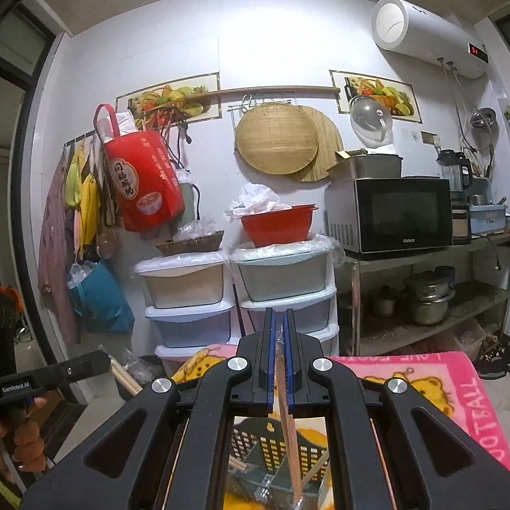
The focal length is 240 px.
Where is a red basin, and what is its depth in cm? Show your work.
Pixel: (277, 227)
Edge pixels: (246, 233), (312, 220)
Size in pixels = √((312 - 246)² + (233 - 220)²) = 67 px
Physical size ≈ 23.7 cm
Distance = focal length × physical size / size in pixels = 240 × 23.7 / 67 = 84.9 cm
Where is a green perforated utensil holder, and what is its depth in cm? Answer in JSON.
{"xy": [269, 450], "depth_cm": 26.7}
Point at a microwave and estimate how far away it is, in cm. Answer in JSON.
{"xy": [395, 212], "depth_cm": 75.9}
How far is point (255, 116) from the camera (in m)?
0.990
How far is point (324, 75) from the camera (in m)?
1.020
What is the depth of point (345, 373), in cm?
7.0
